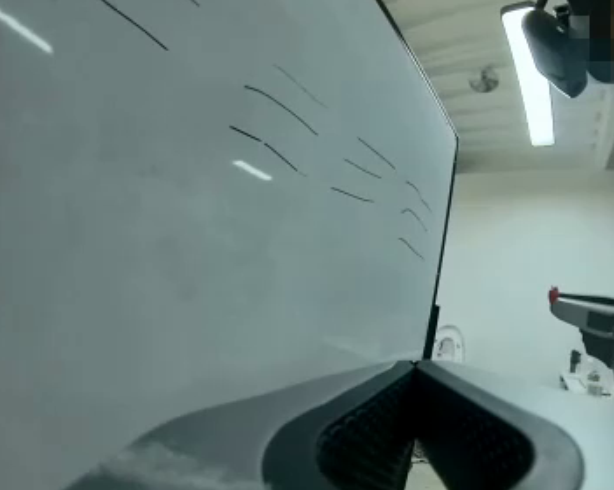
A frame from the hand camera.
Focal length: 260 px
At what distance from the camera does point (432,93) appear?
=> 61.0 centimetres
delta depth point (565,273) vs point (170,168)?
=> 131.5 centimetres
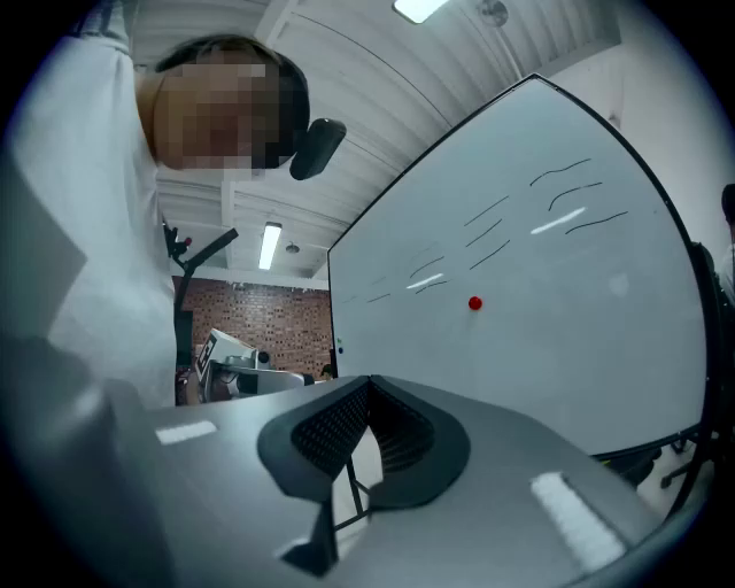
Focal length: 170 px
At what distance from the camera does the brick wall seen at (265,322) appear?
=> 300.9 centimetres
delta depth point (361,193) vs point (495,355)?
=> 175.0 centimetres
